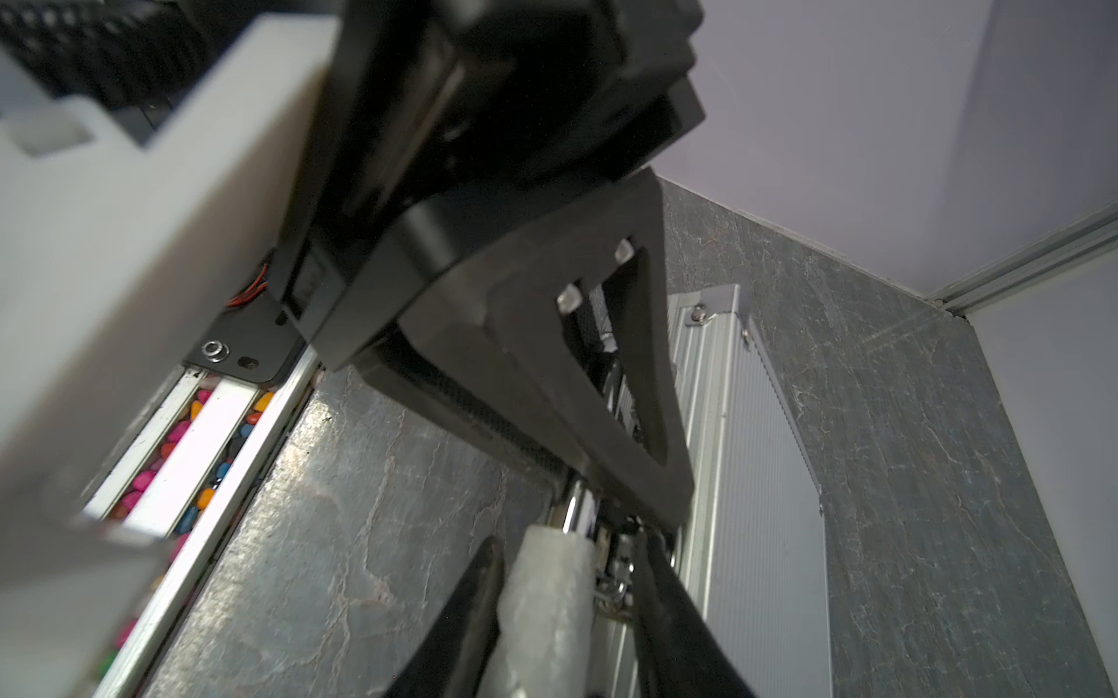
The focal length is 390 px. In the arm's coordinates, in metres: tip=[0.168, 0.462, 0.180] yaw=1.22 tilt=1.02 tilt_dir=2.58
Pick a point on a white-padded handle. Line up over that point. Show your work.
White-padded handle: pixel (543, 604)
Spot straight below the gripper: (563, 562)
Gap right in the picture ≈ -0.010 m
Gap up in the picture ≈ -0.007 m
Picture right, in the arm's axes = (cos(yaw), sin(yaw)) = (cos(1.22), sin(1.22)) = (0.344, 0.939)
Picture up, in the arm's axes = (-sin(yaw), cos(yaw)) = (-0.939, 0.344)
Move = gap right × picture right + gap up × picture up = -0.010 × (0.344, 0.939) + (-0.007) × (-0.939, 0.344) = (0.003, -0.012) m
Goal = tip + move = (0.168, 0.462) + (0.003, -0.012) = (0.171, 0.450) m
Length of the move = √(0.003² + (-0.012)²) = 0.012 m
Lined up to begin with (within 0.02 m)? 0.012 < 0.02, so yes
